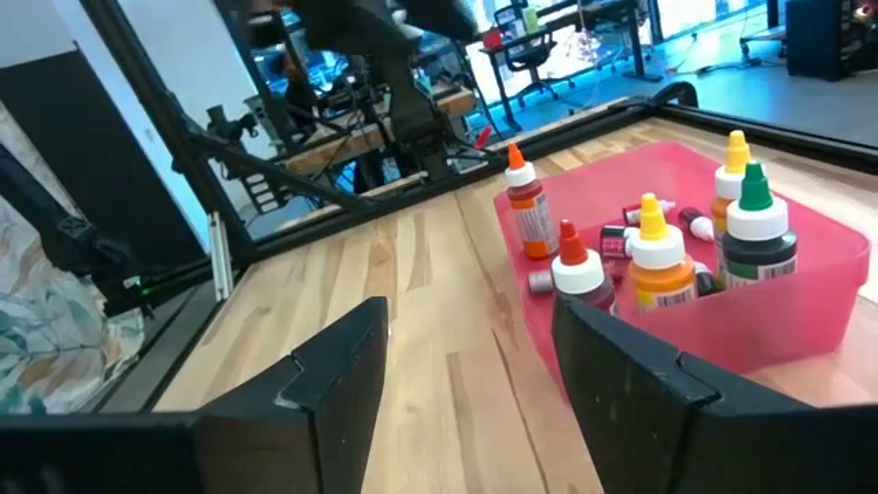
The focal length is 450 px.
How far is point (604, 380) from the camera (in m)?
0.087
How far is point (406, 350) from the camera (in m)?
0.401
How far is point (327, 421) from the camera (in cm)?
6.3
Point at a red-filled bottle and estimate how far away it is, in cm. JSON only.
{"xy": [526, 192], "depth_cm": 42.4}
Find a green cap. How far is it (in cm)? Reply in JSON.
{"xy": [757, 201], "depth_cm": 23.1}
